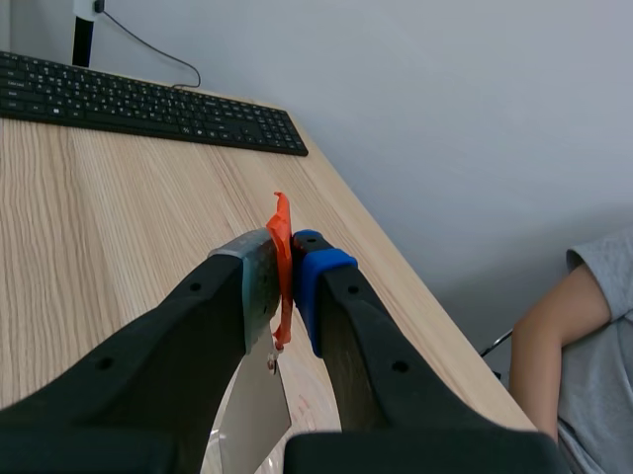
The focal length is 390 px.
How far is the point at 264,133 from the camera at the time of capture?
61.7 cm

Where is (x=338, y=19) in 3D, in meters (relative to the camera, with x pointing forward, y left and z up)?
(0.650, -0.027, 0.365)

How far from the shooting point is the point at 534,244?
84.2 centimetres

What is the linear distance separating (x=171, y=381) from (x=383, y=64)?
70.4 centimetres

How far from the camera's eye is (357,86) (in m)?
0.708

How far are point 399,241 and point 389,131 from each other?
0.261 m

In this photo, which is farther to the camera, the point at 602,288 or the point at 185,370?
the point at 602,288

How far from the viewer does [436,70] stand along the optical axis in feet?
2.209

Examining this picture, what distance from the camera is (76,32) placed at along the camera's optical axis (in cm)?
54.2

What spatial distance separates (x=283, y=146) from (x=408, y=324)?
33.6cm

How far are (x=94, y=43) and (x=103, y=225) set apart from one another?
1.824ft

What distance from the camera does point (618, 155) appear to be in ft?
2.328

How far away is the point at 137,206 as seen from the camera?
15.93 inches

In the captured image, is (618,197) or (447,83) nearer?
(447,83)

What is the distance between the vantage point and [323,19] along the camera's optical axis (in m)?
0.653

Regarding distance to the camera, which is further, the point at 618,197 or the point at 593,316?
the point at 618,197

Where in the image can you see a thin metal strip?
[254,415]

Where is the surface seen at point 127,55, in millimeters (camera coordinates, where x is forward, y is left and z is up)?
(734, 375, 344)
